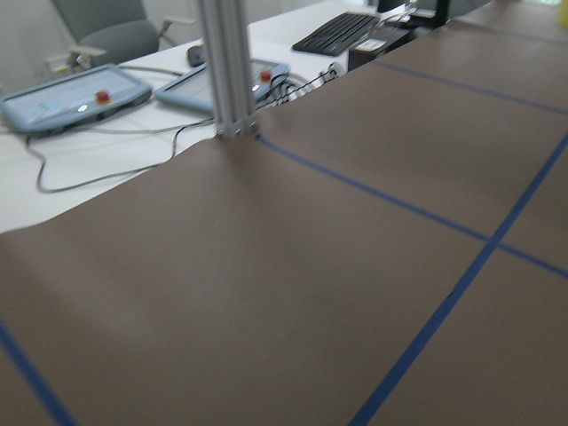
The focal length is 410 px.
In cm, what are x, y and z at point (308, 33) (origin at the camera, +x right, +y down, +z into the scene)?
(7.9, -58.8, 133.4)

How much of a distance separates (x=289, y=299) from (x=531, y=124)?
1.651ft

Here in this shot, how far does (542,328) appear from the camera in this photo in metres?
0.36

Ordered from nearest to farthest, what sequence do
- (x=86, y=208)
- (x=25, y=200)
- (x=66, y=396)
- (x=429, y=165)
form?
(x=66, y=396) → (x=86, y=208) → (x=429, y=165) → (x=25, y=200)

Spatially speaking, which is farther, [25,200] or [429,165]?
[25,200]

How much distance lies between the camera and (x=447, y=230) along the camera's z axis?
1.490ft

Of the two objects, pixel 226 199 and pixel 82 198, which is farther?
pixel 82 198

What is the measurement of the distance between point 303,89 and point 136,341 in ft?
2.29

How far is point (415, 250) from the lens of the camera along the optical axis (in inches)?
16.96

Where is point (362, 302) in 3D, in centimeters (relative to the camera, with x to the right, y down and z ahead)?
(7.3, 8.1, 38.1)

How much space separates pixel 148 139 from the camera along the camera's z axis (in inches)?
32.84

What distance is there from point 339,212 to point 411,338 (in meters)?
0.17

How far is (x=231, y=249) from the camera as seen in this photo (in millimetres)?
436

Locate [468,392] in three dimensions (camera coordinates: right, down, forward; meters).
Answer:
(0.141, 0.136, 0.314)

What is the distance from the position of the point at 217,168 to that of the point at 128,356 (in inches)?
11.04

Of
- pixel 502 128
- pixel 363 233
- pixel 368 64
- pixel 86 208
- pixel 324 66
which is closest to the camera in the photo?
pixel 363 233

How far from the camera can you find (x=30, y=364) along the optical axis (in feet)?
1.11

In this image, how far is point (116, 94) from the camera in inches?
37.05

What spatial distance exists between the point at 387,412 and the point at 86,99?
90.4 centimetres

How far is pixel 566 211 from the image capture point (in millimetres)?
476

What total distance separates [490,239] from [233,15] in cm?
40.6

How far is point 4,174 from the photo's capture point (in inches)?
29.27

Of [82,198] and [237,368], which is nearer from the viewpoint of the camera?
[237,368]
